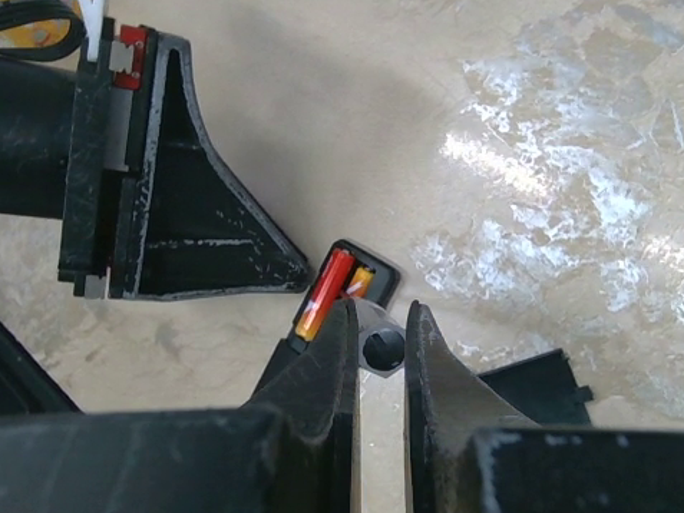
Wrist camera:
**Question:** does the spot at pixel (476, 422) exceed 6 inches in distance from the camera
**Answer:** no

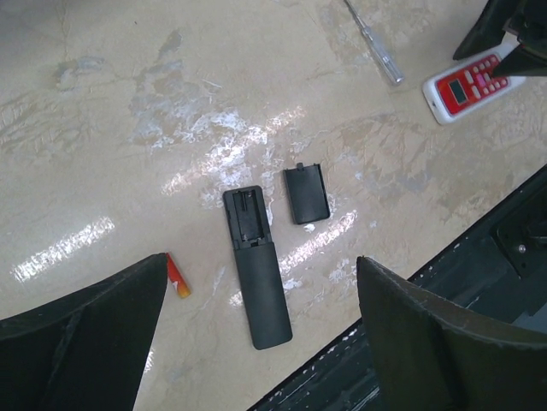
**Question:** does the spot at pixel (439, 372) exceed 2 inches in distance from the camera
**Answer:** yes

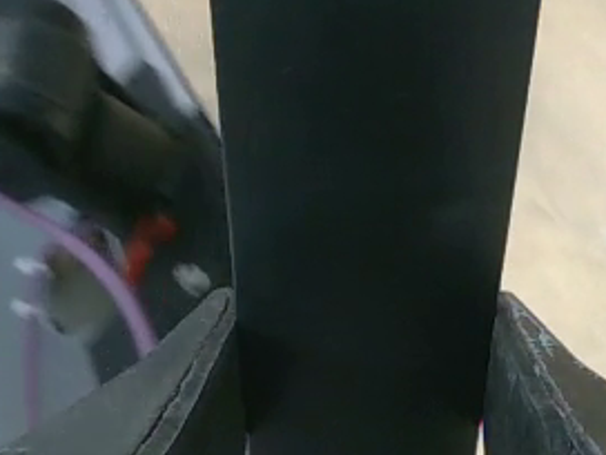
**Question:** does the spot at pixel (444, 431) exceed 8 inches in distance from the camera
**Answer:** no

